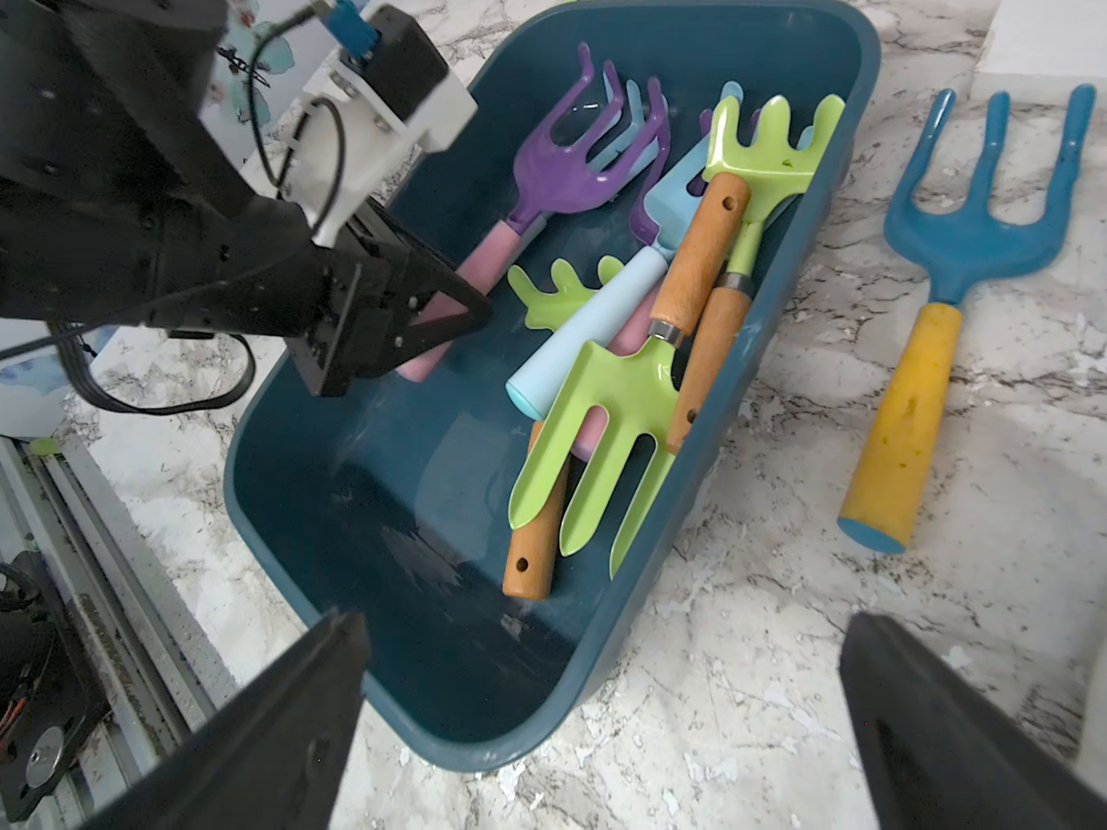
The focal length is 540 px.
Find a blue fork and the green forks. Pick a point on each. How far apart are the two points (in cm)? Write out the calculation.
Blue fork: pixel (974, 234), depth ≈ 24.7 cm
Green forks: pixel (647, 384), depth ≈ 26.0 cm
Gap in the image plane ≈ 16.1 cm
Depth gap = 26.0 − 24.7 = 1.3 cm
Total distance = √(gap in the image plane² + depth gap²) = √(16.1² + 1.3²) = 16.2 cm
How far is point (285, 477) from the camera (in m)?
0.311
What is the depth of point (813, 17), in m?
0.264
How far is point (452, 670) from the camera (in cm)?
23.5
